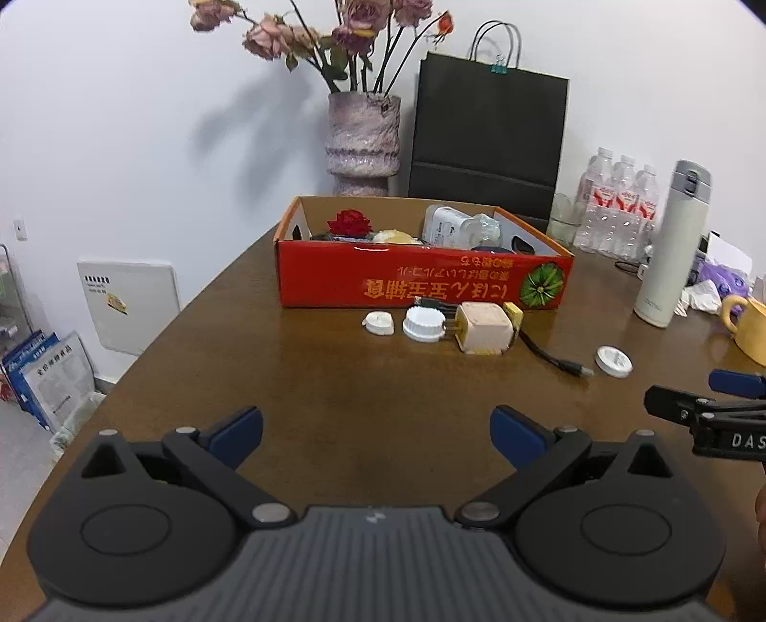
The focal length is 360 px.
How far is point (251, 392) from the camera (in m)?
0.25
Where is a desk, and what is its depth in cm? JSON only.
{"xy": [296, 383], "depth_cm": 26.5}
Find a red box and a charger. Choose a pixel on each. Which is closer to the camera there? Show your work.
Red box: pixel (421, 282), depth: about 35.6 cm
Charger: pixel (480, 326), depth: about 29.7 cm
Depths: 29.7 < 35.6
Closer: charger
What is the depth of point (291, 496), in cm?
18.2
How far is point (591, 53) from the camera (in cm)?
47.4
